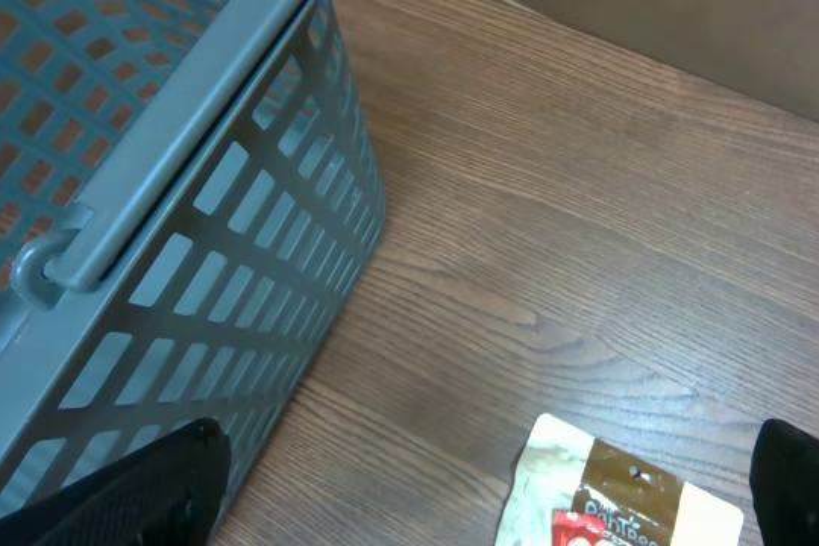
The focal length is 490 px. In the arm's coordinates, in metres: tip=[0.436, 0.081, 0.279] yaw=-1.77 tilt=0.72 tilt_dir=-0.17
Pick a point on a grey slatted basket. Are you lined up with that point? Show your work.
Grey slatted basket: at (184, 275)
Where the gripper would land, going straight down: (490, 419)
Error right in the image ≈ -0.109 m
Error up in the image ≈ 0.053 m
Image right, in the arm's axes = (cos(yaw), sin(yaw)) = (cos(-1.77), sin(-1.77)) = (-0.198, -0.980)
Image up, in the arm's axes = (-sin(yaw), cos(yaw)) = (0.980, -0.198)
Move = error right × image right + error up × image up = -0.109 × (-0.198, -0.980) + 0.053 × (0.980, -0.198) = (0.074, 0.096) m
Goal = tip + move = (0.436, 0.081) + (0.074, 0.096) = (0.510, 0.177) m
Distance to move = √(0.074² + 0.096²) = 0.121 m
Lined up (within 0.02 m)? 0.121 ≥ 0.02, so no
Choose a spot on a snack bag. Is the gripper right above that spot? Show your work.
Snack bag: at (578, 476)
Where the gripper would land, going straight down: (490, 419)
Error right in the image ≈ 0.063 m
Error up in the image ≈ -0.038 m
Image right, in the arm's axes = (cos(yaw), sin(yaw)) = (cos(-1.77), sin(-1.77)) = (-0.198, -0.980)
Image up, in the arm's axes = (-sin(yaw), cos(yaw)) = (0.980, -0.198)
Move = error right × image right + error up × image up = 0.063 × (-0.198, -0.980) + (-0.038) × (0.980, -0.198) = (-0.050, -0.054) m
Goal = tip + move = (0.436, 0.081) + (-0.050, -0.054) = (0.386, 0.027) m
Distance to move = √((-0.050)² + (-0.054)²) = 0.074 m
Lined up (within 0.02 m)? 0.074 ≥ 0.02, so no
